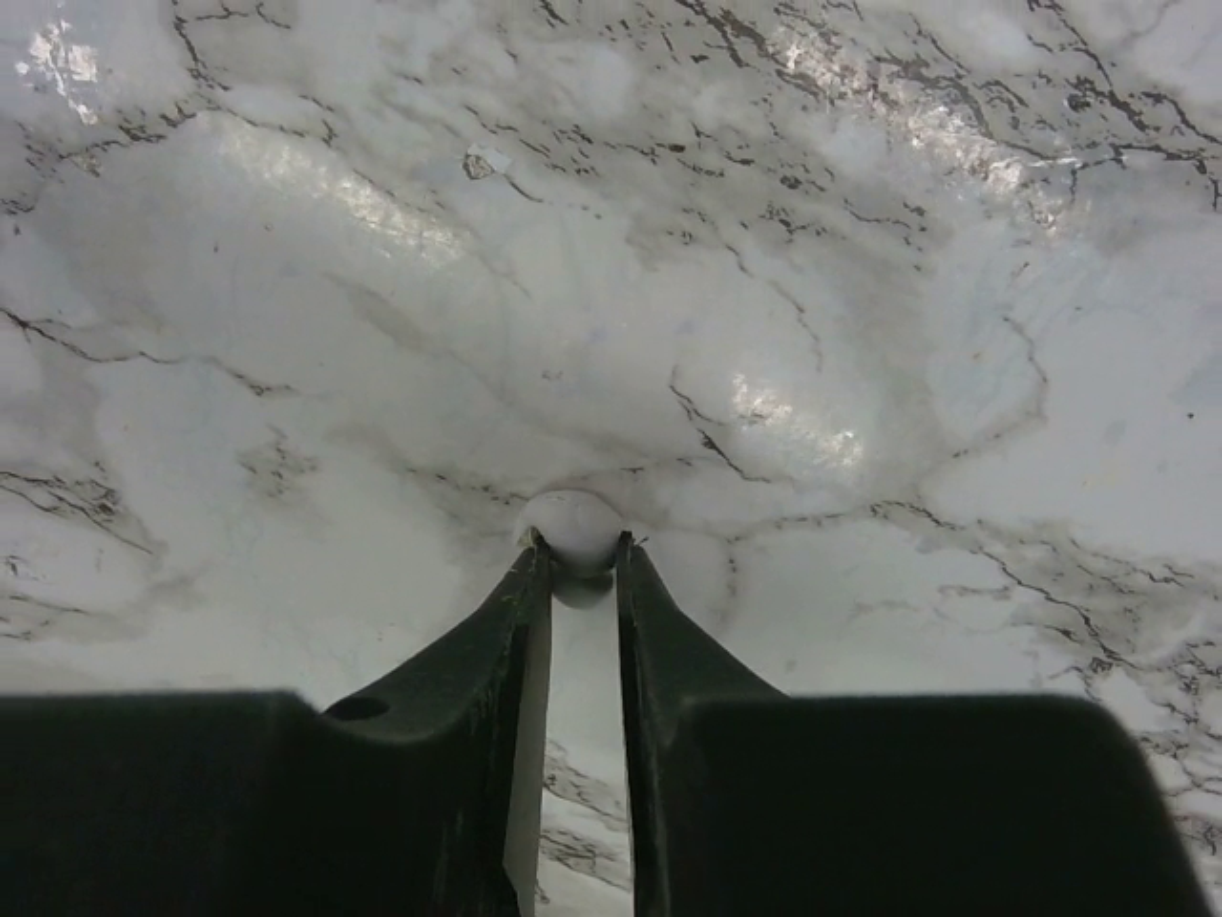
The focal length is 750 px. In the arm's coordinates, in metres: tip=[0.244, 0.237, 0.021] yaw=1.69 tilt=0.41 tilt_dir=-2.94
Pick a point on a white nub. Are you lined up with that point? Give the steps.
White nub: pixel (575, 520)
Where the gripper would land: (587, 545)
Error right in the picture: about -0.002 m
Error up in the picture: about 0.005 m
Picture right, in the arm's axes = (cos(yaw), sin(yaw)) = (cos(1.69), sin(1.69)) = (-0.119, 0.993)
Picture up, in the arm's axes = (-sin(yaw), cos(yaw)) = (-0.993, -0.119)
Move = error right * picture right + error up * picture up = -0.002 * (-0.119, 0.993) + 0.005 * (-0.993, -0.119) = (-0.005, -0.003) m
Goal = tip + move = (0.244, 0.237) + (-0.005, -0.003) = (0.239, 0.234) m
Length of the move = sqrt((-0.005)^2 + (-0.003)^2) = 0.006 m
Lined up (within 0.02 m)? 0.006 < 0.02, so yes
